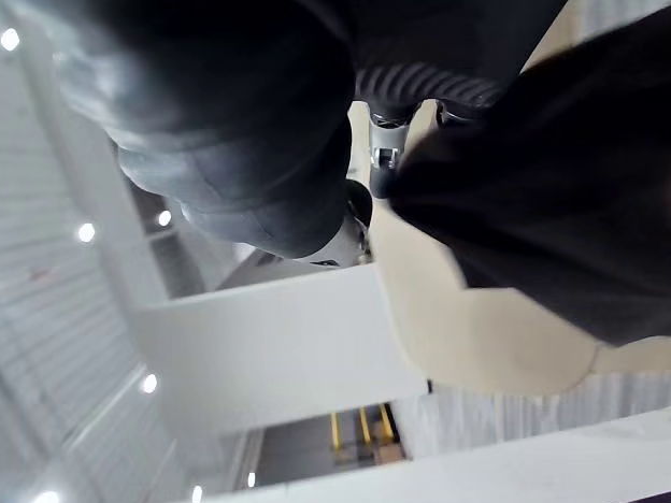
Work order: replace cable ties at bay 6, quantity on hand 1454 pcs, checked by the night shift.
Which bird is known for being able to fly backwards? The hummingbird
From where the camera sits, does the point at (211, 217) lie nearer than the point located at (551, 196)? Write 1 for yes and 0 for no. 1
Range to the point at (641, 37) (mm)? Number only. 113
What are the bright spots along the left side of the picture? They are lights, glowing against a pale, lined ceiling.
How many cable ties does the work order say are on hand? 1454 pcs
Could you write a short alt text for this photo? A tilted, slightly blurry view of dark shapes in front of a beige surface and white panels, inside a large, brightly lit building.
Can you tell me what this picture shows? It shows a tilted close-up of dark, bulky material and dark gripper-like parts over a smooth beige surface, with white panels and a large lit indoor space behind.
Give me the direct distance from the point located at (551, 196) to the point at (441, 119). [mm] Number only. 56
